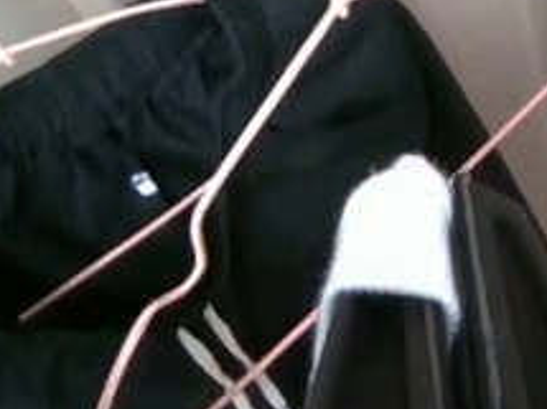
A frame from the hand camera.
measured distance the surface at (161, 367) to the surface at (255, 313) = 7.7 cm
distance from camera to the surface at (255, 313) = 56.1 cm
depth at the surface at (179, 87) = 52.8 cm
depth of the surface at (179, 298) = 51.3 cm
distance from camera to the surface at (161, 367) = 51.6 cm
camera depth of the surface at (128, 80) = 51.8 cm
